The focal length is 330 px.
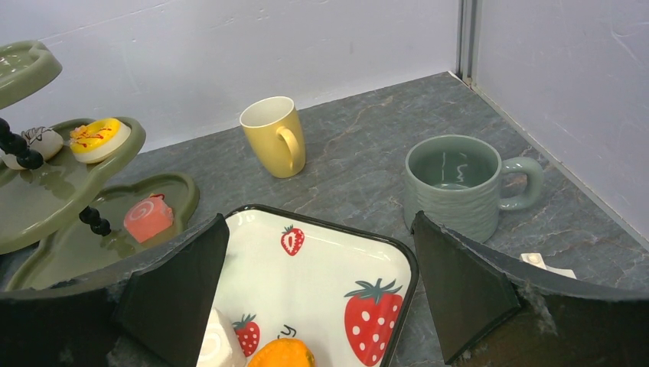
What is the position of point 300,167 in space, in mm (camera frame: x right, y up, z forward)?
(-34, 25, 494)

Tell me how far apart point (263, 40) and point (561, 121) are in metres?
0.489

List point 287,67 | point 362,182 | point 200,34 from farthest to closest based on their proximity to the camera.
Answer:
point 287,67 > point 200,34 > point 362,182

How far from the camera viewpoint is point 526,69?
0.491 m

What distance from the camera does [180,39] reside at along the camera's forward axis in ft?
1.901

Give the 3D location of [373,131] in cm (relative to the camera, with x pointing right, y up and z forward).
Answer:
(8.4, 8.7, 54.4)

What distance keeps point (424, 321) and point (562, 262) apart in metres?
0.145

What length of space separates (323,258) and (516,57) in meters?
0.429

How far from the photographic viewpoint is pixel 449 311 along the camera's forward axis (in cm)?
10.8

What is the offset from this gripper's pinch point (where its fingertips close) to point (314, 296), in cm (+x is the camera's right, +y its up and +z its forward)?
(-0.8, -9.9, 19.5)

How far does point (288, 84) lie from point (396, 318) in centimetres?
49.2

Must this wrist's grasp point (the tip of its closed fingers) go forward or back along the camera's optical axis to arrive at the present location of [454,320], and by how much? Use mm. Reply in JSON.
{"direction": "back", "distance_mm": 46}

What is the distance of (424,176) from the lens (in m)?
0.369

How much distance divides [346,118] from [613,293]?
55.1 cm

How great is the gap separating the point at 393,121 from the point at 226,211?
0.303 meters

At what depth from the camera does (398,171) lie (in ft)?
1.511

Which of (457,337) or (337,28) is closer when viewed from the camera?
(457,337)

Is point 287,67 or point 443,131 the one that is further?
point 287,67

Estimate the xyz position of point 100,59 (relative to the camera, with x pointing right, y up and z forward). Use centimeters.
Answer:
(-39.8, 22.5, 58.6)

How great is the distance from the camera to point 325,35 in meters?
0.601

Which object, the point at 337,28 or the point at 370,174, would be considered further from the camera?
the point at 337,28

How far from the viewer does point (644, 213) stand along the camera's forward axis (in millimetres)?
355

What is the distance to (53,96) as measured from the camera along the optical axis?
2.029 ft

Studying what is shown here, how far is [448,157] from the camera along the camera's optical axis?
36.1 cm

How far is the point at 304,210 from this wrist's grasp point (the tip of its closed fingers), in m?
0.298

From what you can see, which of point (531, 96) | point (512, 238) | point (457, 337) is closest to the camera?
point (457, 337)

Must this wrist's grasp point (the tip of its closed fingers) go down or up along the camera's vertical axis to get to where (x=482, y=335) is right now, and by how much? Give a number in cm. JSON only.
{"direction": "down", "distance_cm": 2.3}
